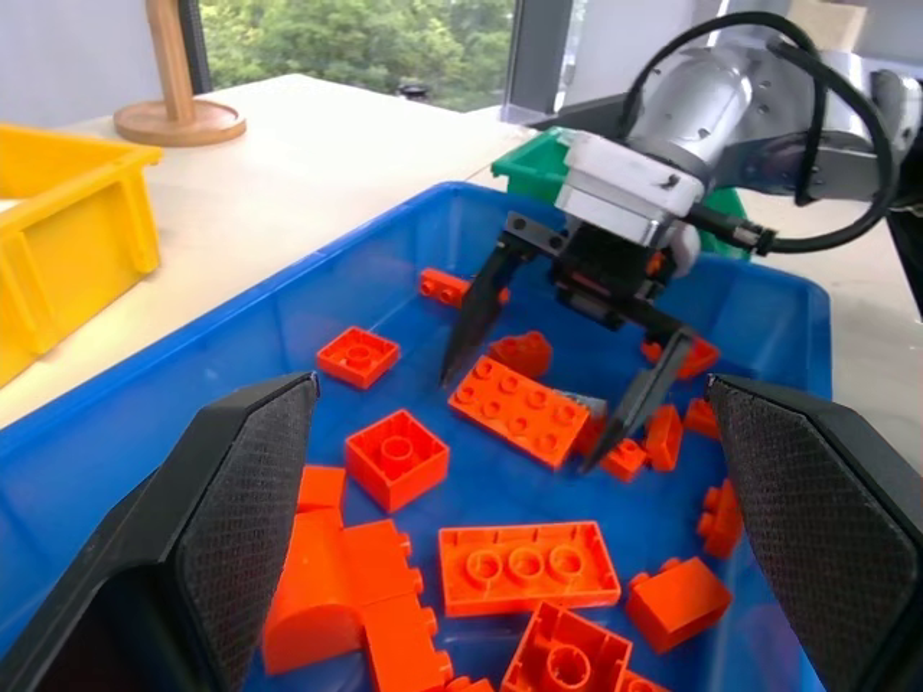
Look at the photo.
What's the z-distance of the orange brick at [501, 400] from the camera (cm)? 26.0
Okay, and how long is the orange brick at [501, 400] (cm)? 5.8
